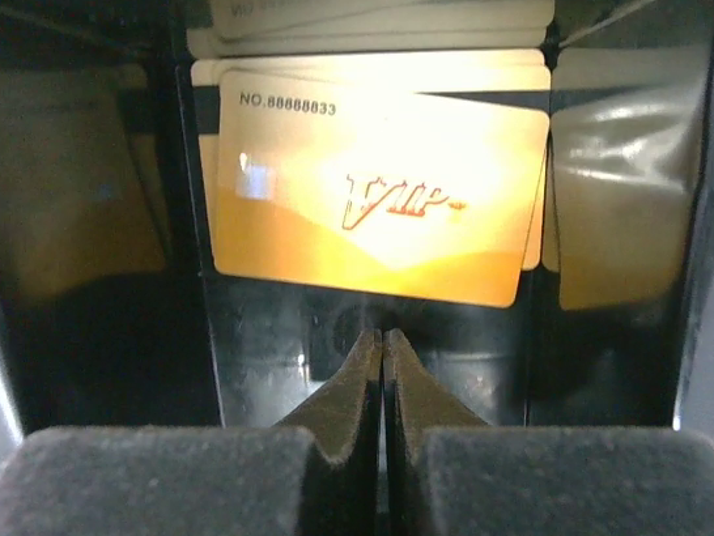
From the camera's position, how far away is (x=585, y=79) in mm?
110

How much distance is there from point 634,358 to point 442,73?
3.30 inches

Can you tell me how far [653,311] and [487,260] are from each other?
6.2cm

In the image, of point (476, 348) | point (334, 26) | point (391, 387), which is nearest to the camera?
point (391, 387)

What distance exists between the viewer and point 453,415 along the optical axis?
8.4cm

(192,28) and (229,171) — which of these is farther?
(229,171)

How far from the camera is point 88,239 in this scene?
10.1cm

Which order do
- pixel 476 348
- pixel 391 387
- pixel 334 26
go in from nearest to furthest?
pixel 391 387 → pixel 334 26 → pixel 476 348

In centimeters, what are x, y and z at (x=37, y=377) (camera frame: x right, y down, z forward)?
(-5.2, 1.8, 8.6)

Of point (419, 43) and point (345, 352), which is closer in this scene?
point (419, 43)

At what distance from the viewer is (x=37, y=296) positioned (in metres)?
0.087

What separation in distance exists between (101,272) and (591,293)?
0.102m

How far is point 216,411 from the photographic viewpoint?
0.162 m

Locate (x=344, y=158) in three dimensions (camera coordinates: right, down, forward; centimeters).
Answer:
(-0.3, -2.9, 13.9)

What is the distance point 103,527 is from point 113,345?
0.279 feet

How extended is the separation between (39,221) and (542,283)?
0.119 m

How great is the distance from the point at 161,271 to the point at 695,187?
11.4 cm

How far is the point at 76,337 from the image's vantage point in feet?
0.318

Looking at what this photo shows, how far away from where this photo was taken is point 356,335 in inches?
6.13

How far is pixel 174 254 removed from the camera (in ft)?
0.448

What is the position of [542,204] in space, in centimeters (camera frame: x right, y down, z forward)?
(5.1, -1.7, 13.9)

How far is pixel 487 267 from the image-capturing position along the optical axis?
5.67 inches

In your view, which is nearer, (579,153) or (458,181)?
(579,153)
